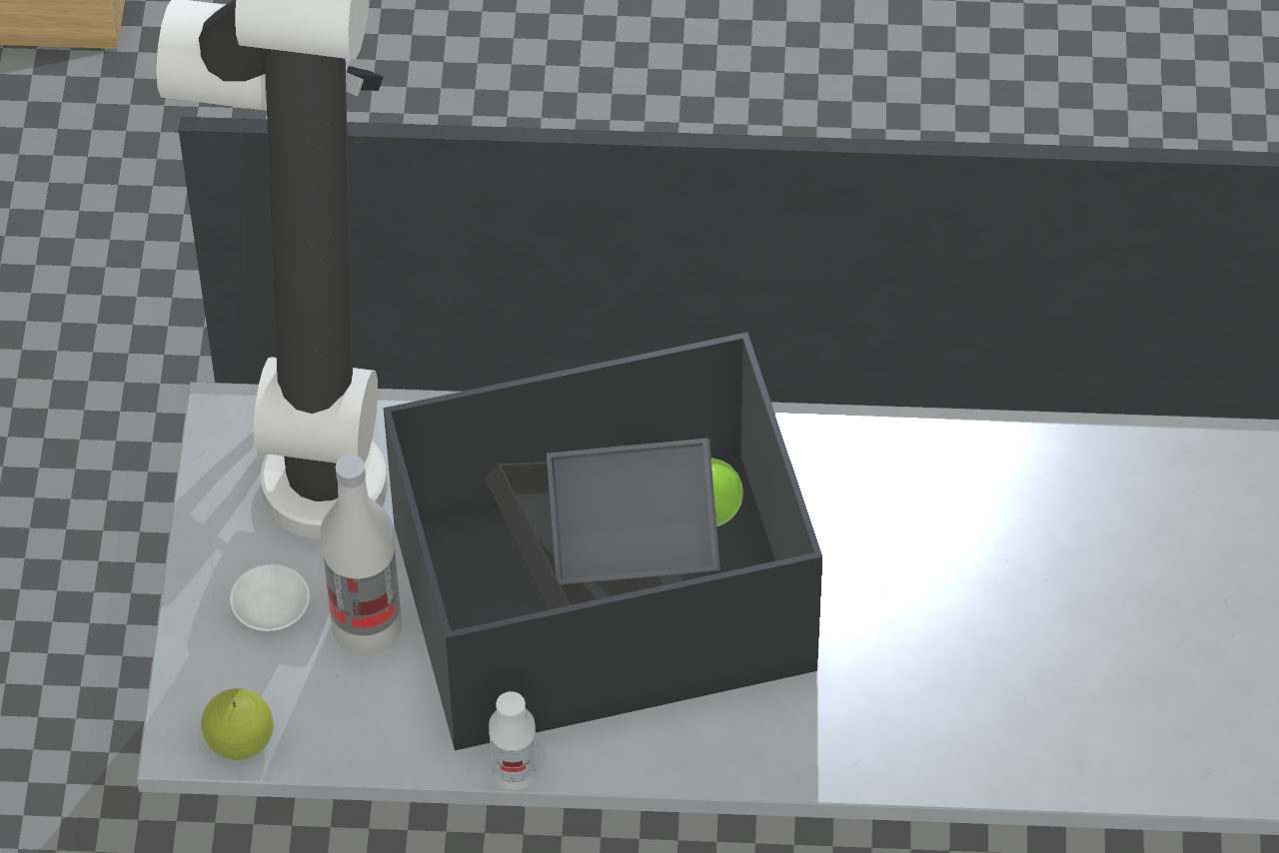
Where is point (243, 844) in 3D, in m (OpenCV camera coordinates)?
(-0.490, 0.517, 5.426)

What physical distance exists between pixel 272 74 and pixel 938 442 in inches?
36.83

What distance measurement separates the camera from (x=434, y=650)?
4649 mm

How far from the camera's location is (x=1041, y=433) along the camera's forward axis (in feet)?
16.05

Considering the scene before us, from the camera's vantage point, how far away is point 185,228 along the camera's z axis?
235.94 inches

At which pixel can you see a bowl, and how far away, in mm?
(270, 597), 4768 mm

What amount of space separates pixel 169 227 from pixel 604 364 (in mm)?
1461

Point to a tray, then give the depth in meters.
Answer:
(633, 511), 4.593 meters

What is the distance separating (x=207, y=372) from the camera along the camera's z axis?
5.85 meters

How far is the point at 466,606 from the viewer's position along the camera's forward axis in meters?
4.76

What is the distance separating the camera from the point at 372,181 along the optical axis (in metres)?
4.91

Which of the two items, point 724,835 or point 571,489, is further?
point 724,835

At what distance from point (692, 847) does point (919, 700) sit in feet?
2.62

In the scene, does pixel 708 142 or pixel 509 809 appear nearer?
pixel 708 142

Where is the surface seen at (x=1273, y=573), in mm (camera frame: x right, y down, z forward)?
(691, 161, 4782)

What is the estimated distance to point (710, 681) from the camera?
4.67 m

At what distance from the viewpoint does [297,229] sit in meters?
4.51

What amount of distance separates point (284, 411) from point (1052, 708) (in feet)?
2.89

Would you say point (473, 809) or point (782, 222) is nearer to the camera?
point (782, 222)
